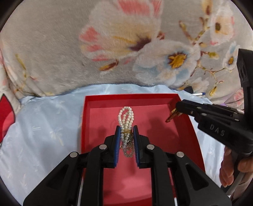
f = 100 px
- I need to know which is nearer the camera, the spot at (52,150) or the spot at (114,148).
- That's the spot at (114,148).
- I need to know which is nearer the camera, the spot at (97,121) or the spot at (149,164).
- That's the spot at (149,164).
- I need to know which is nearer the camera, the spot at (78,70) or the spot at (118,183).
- That's the spot at (118,183).
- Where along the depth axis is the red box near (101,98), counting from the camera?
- 22 cm.
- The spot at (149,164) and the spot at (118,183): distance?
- I get 15 cm.
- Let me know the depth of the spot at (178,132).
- Approximately 23 cm.
